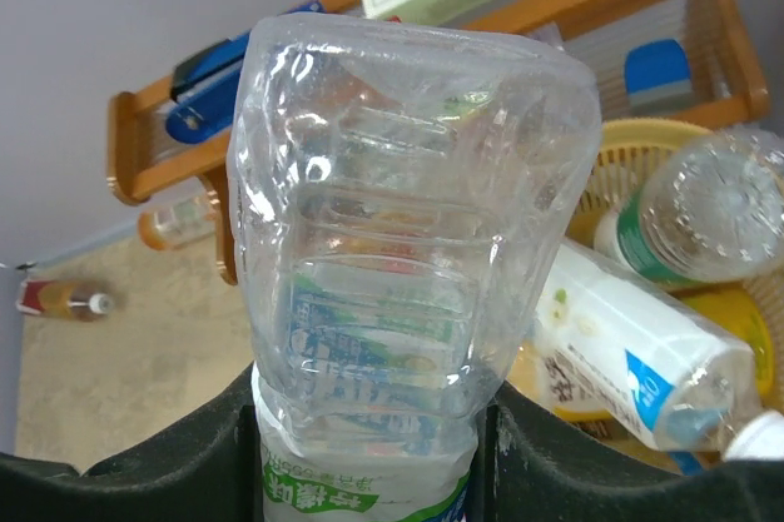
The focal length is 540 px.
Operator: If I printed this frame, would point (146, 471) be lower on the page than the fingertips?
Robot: Yes.
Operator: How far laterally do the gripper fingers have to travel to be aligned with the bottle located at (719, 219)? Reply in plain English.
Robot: It comes to 5.8 inches to the right.
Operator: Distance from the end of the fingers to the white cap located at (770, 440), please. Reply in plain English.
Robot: Roughly 7.0 inches.
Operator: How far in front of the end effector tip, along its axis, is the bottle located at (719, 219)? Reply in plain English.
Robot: Still 3.5 inches.
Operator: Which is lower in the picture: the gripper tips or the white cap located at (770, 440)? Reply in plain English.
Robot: The white cap located at (770, 440) is lower in the picture.
